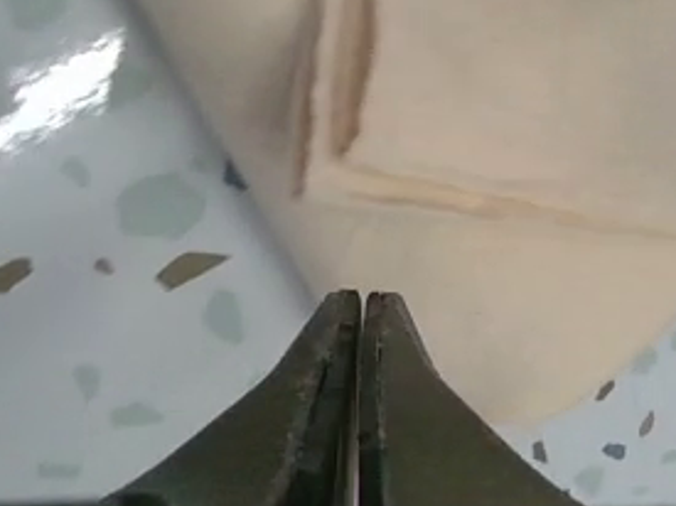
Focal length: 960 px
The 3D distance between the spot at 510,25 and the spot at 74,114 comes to 9.9 cm.
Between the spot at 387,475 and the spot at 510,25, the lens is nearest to the spot at 387,475.
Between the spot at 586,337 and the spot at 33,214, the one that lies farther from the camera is the spot at 586,337.
